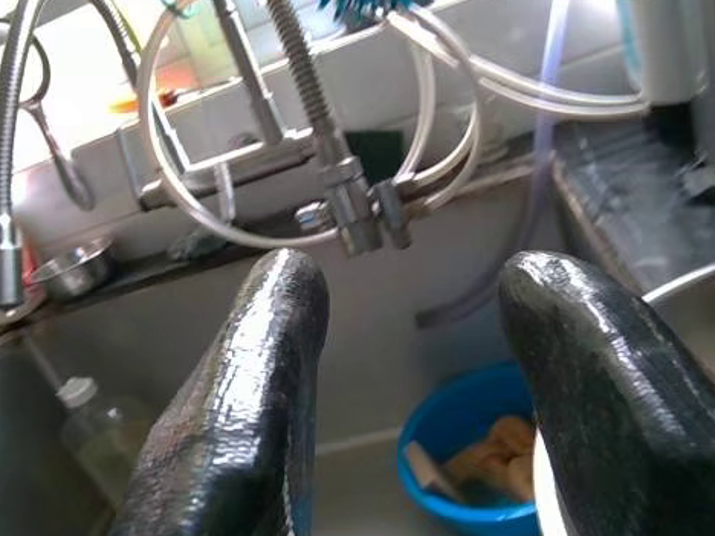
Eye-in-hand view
[INFO] the surface at (477, 312) range from camera: 52 centimeters
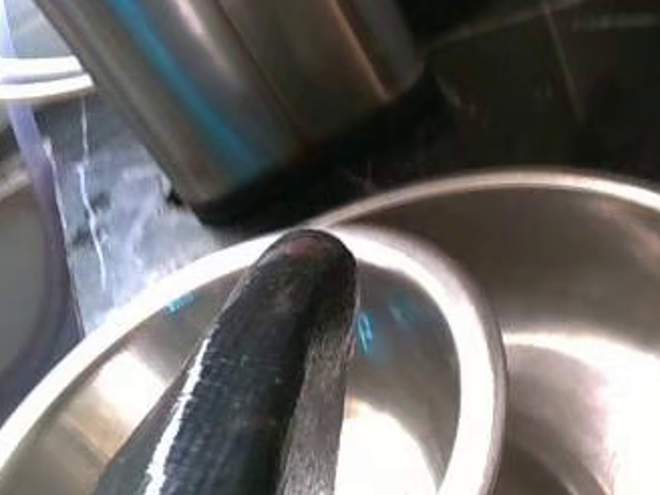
[INFO] the surface at (272, 79) range from camera: 28 centimeters
